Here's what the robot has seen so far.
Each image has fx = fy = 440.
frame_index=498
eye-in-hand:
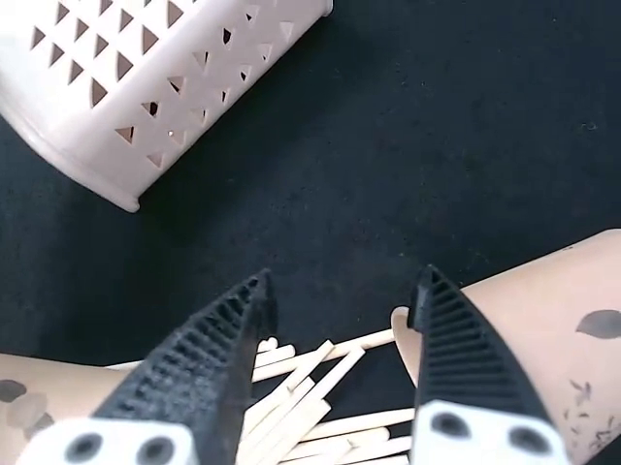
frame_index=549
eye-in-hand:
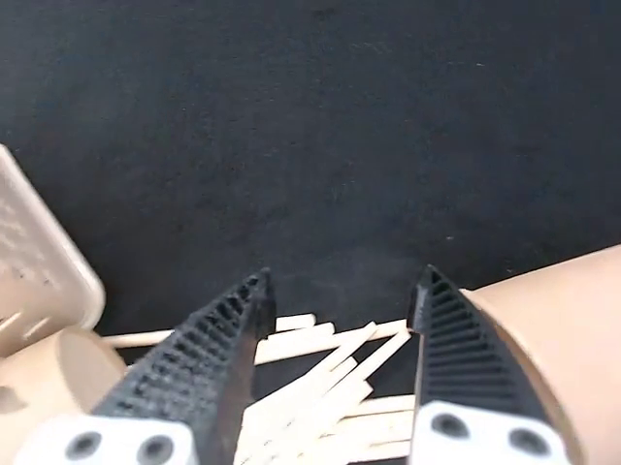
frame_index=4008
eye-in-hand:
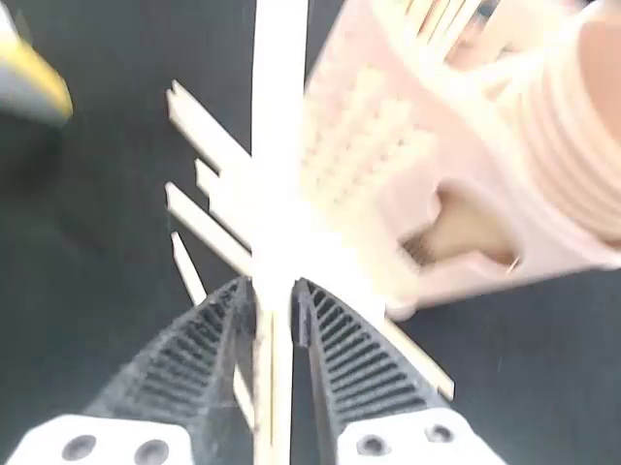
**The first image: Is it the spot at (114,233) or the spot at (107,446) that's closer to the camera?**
the spot at (107,446)

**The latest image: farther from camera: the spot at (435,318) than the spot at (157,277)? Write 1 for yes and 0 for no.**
1

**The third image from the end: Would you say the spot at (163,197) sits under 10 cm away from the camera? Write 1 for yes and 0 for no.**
0

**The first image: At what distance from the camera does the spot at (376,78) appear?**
24.2 cm

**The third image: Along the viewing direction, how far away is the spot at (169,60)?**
31.3 cm

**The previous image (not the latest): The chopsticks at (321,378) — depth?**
19.3 cm

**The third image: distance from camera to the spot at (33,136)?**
27.1 cm

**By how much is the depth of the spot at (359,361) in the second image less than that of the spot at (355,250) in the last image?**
9.0 cm

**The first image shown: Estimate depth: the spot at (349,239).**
21.9 cm

